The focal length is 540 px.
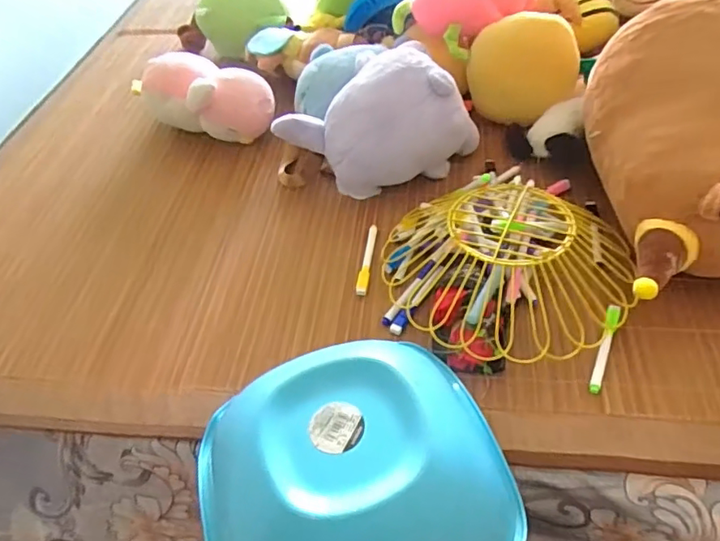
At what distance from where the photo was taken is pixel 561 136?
737 millimetres

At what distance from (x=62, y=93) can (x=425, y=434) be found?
101.4cm

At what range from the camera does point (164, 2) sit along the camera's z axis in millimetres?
1276

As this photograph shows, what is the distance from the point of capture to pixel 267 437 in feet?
1.402

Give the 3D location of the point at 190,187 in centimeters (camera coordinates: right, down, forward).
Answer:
(-25.6, -12.5, 82.5)

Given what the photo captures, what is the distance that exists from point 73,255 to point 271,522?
19.80 inches

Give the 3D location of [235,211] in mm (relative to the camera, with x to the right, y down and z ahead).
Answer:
(-178, -84, 777)

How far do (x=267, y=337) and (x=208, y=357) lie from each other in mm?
68

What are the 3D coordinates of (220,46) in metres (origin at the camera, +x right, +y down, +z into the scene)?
(-0.263, -0.421, 1.021)

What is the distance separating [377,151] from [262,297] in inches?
9.29

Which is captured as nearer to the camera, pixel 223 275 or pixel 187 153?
pixel 223 275

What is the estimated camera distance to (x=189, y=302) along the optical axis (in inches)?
26.45

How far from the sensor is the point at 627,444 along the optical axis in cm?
49.9

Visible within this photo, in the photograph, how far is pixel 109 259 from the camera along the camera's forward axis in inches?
29.28

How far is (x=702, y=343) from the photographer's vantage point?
22.17 inches

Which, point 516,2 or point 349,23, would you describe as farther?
point 349,23

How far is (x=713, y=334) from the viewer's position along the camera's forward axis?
1.865 feet

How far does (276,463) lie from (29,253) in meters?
0.554

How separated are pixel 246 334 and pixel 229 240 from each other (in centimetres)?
16.3

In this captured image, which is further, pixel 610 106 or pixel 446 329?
pixel 610 106

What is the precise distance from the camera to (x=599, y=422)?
1.702ft

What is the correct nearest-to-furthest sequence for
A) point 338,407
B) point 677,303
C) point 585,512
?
point 338,407 → point 585,512 → point 677,303

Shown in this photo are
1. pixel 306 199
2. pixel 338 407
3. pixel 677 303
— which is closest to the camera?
pixel 338 407
